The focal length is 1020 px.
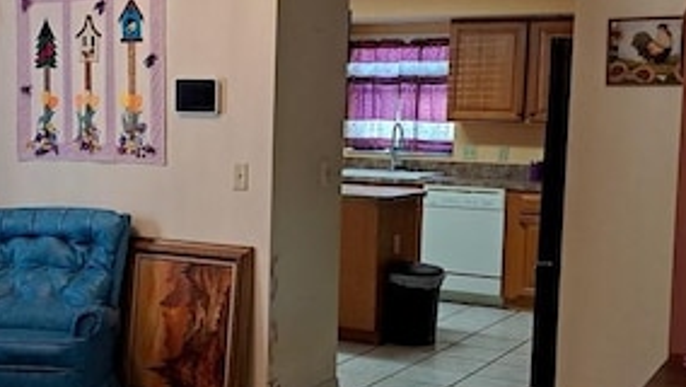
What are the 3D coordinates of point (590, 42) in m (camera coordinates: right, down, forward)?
(1.09, -0.67, 4.61)

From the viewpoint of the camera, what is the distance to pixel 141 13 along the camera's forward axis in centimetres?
460

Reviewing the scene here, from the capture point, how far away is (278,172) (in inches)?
175

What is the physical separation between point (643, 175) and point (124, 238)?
7.55ft

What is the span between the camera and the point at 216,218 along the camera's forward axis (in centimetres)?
452

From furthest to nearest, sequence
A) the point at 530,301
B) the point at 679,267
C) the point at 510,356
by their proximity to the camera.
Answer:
the point at 530,301 → the point at 510,356 → the point at 679,267

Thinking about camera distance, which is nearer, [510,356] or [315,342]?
[315,342]

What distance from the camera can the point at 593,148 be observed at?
183 inches

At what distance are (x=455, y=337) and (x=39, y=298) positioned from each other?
292 centimetres

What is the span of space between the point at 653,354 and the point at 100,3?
9.73 ft

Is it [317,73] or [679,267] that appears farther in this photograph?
[317,73]

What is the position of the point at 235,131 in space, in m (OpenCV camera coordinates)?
(-0.47, -0.27, 4.45)

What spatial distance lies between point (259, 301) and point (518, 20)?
3.92 m

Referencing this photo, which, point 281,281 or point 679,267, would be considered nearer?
point 679,267

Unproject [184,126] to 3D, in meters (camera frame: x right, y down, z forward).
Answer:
(-0.72, -0.30, 4.56)

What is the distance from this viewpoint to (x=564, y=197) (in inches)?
189

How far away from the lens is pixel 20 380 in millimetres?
3884

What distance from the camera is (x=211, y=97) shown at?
4.46m

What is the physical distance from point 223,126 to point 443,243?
3.45 metres

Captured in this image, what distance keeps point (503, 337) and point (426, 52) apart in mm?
2715

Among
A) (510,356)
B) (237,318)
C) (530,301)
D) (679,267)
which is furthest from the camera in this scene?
(530,301)

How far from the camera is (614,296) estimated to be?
466cm

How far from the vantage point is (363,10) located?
8.24 meters
